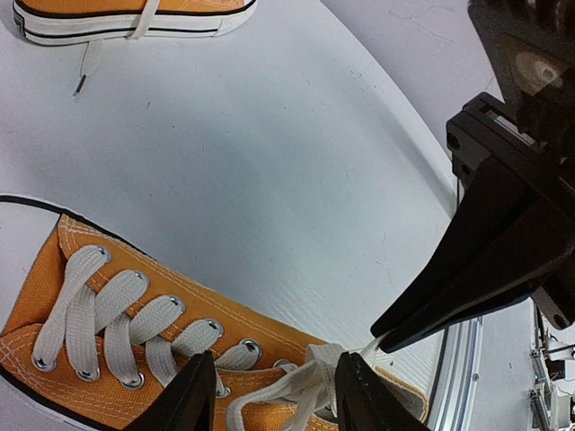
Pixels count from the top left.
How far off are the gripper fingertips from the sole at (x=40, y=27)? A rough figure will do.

About 9 in.

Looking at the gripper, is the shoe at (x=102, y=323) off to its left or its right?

Confirmed: left.

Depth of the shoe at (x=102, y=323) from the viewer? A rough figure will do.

4 in or so.

